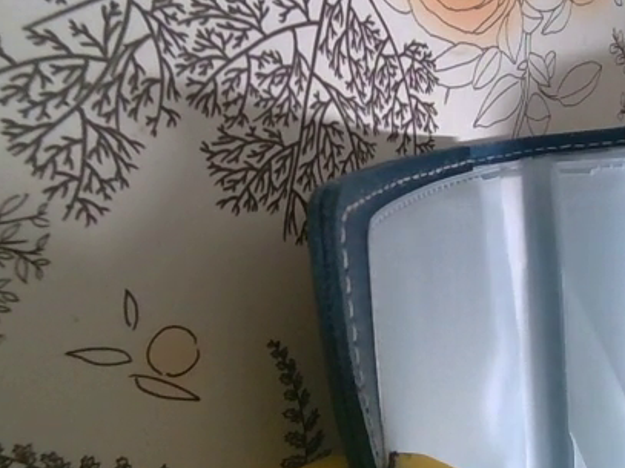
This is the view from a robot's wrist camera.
(1) Depth reading at pixel 436,29 (cm)? Tell me briefly.
Solution: From where the picture was taken, pixel 436,29 is about 10.9 cm away.
(2) Give me the depth of pixel 82,6. Give it in cm. Tell me briefly.
Solution: Looking through the camera, pixel 82,6 is about 7.4 cm away.
(3) How much depth separates pixel 364,137 from pixel 570,56 (cm)? Tell me briefly.
Solution: Pixel 570,56 is more remote from the camera than pixel 364,137 by 3.4 cm.
(4) From the camera's point of view, how much farther is pixel 564,123 than pixel 258,287 (cm)? Tell me briefly.
Solution: The camera's distance to pixel 564,123 is greater than its distance to pixel 258,287 by 4.5 cm.
(5) What's the as-the-crow-flies distance from pixel 556,120 to pixel 564,123 (cm)? Tell me briefly.
Solution: From pixel 556,120 to pixel 564,123 it is 0.3 cm.
